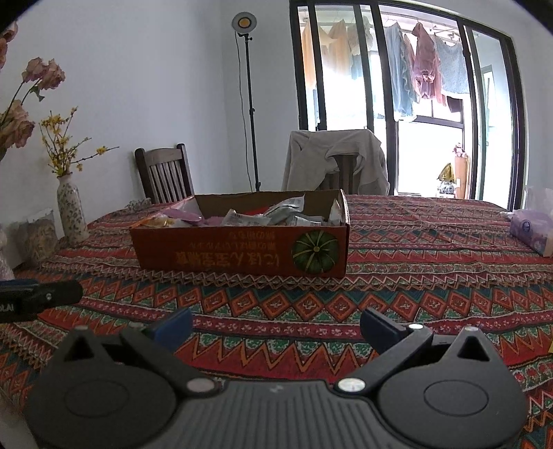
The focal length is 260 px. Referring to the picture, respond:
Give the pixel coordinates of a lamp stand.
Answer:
[251,107]

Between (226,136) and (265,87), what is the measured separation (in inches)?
20.62

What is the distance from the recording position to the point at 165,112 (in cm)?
110.1

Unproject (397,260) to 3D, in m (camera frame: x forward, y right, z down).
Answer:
(0.354, 0.178, 0.016)

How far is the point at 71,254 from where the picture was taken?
47.4 centimetres

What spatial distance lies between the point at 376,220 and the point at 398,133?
326.7 cm

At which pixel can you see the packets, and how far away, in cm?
[277,214], 36.0 cm

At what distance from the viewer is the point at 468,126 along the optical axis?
2712mm

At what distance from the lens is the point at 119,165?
84.1cm

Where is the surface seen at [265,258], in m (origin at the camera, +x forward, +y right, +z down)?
(0.331, -0.016, 0.012)

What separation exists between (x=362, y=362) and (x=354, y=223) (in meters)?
0.366

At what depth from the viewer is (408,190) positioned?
3381 millimetres

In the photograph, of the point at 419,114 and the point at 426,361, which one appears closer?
the point at 426,361

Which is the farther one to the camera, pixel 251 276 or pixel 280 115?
pixel 280 115

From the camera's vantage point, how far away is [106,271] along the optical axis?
0.380 meters

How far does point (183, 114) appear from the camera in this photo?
4.182 ft

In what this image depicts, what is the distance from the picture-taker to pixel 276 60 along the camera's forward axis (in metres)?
1.674

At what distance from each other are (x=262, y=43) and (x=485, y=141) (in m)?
2.194

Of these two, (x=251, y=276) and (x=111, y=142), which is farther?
(x=111, y=142)
